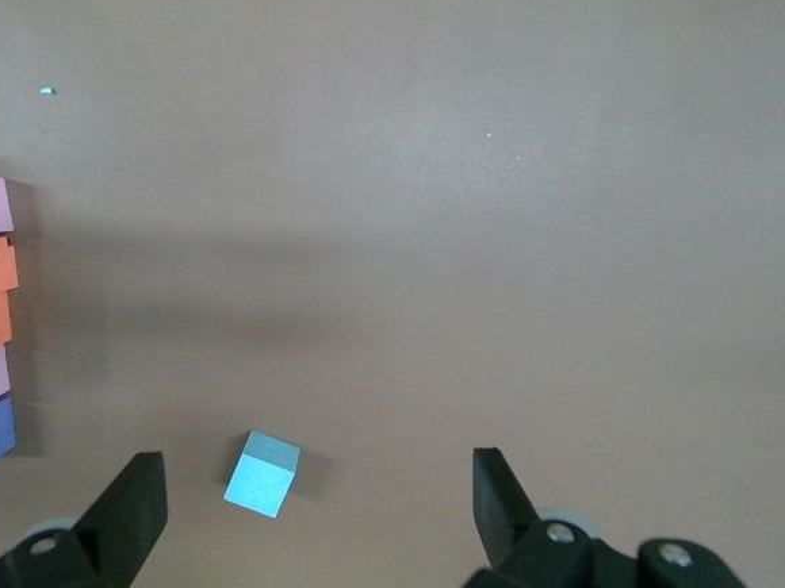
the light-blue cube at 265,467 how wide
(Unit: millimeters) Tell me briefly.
The light-blue cube at 265,467 measures 61 millimeters across.

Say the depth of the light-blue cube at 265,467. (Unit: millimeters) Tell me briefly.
The light-blue cube at 265,467 appears at a camera distance of 563 millimeters.

